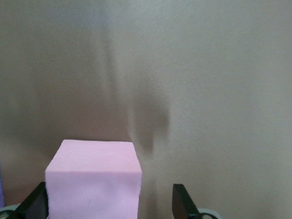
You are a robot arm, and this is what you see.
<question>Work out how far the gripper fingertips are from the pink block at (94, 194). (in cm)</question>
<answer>Roughly 3.5 centimetres.</answer>
